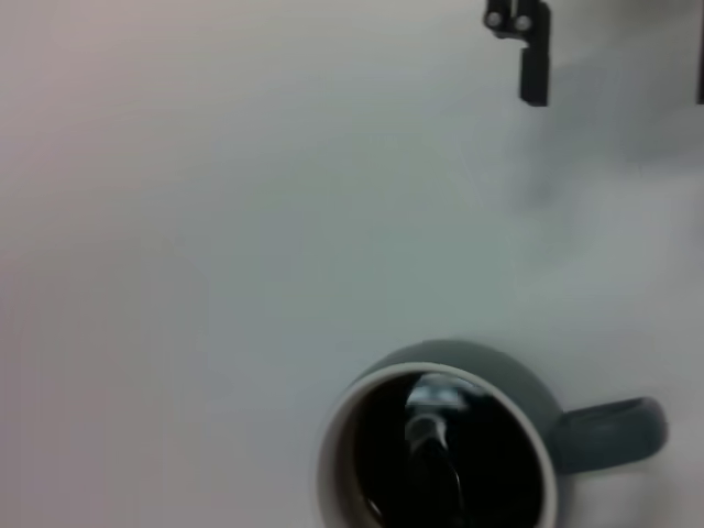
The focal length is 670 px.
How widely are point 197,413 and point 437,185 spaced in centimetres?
16.4

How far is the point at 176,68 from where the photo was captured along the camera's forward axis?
0.362 meters

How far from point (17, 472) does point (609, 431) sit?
0.310 meters

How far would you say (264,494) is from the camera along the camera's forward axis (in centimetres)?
32.4

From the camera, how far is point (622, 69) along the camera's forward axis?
293mm

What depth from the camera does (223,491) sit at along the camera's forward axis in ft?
1.086

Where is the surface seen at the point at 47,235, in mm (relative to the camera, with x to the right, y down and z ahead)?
(-166, -17, 378)

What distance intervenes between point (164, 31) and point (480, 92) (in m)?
0.176

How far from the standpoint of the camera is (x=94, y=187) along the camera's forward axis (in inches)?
14.64

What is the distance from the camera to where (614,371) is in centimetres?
28.1

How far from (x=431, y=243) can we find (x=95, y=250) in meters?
0.185

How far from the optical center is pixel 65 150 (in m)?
0.380

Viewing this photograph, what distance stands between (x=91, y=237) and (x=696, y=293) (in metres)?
0.298

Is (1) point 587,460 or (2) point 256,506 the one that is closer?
(1) point 587,460

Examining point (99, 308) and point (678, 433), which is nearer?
point (678, 433)

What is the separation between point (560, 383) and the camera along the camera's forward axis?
287 millimetres

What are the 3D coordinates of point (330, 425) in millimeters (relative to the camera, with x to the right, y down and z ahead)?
(-5, 53, 226)

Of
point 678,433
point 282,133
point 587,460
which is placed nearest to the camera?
point 587,460

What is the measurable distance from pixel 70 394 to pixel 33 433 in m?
0.032

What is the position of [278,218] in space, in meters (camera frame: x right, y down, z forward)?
(-0.033, -0.024, 0.336)

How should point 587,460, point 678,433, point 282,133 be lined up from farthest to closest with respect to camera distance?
point 282,133
point 678,433
point 587,460

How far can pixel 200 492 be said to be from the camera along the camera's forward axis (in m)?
0.335
